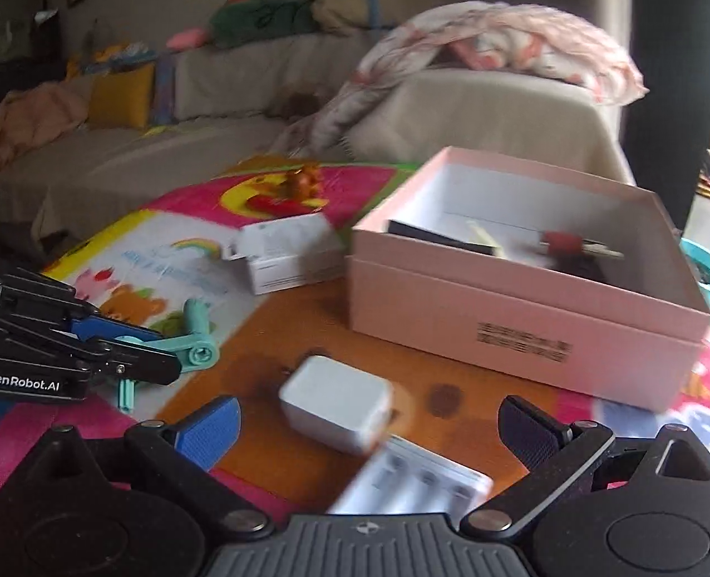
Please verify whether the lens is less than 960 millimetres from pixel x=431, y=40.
yes
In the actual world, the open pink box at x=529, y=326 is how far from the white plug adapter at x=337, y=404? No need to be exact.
roughly 102 millimetres
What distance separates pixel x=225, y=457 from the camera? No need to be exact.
roughly 179 millimetres
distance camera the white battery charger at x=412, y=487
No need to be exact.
roughly 154 millimetres
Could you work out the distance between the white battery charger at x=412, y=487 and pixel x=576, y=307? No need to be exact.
roughly 113 millimetres
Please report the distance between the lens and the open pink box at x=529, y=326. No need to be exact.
roughly 196 millimetres
